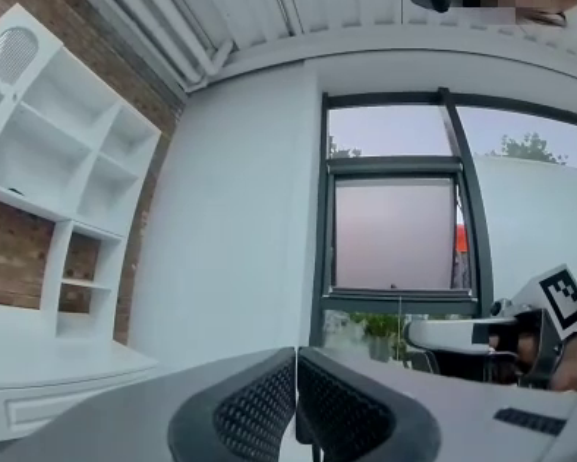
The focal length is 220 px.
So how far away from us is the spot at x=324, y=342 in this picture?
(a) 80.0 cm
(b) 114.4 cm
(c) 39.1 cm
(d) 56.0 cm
(b)
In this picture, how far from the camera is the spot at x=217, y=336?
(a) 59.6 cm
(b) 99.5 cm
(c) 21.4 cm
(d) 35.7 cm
(b)
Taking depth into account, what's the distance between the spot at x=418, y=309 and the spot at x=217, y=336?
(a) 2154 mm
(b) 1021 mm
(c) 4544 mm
(b)
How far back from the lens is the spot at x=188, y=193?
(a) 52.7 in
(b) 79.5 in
(a)
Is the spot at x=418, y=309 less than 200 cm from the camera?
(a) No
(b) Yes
(b)
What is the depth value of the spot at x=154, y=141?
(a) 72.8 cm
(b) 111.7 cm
(b)
